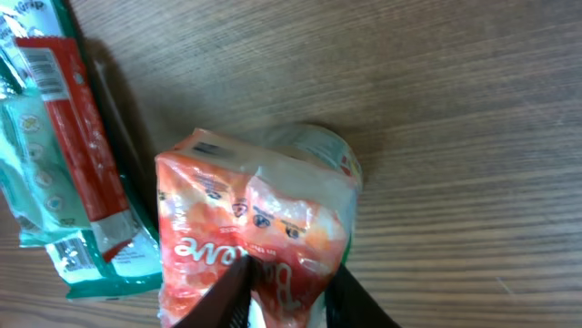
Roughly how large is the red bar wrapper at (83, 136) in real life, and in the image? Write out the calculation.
Physical size ≈ 14.7 cm
Endpoints: (43, 37), (127, 245)
Apparent size = √((127 − 43)² + (245 − 37)²) = 224 px
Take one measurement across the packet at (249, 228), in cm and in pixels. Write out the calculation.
Physical size ≈ 5.8 cm
Endpoints: (160, 228), (350, 229)
Apparent size = √((350 − 160)² + (229 − 228)²) = 190 px
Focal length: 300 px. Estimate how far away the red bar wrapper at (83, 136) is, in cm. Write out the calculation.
Distance = focal length × physical size / apparent size = 300 × 14.7 / 224 = 19.7 cm
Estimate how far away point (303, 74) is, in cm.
16.5
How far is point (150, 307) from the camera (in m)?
0.290
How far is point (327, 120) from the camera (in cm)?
17.0
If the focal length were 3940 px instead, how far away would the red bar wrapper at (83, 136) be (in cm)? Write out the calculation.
Distance = focal length × physical size / apparent size = 3940 × 14.7 / 224 = 258.6 cm
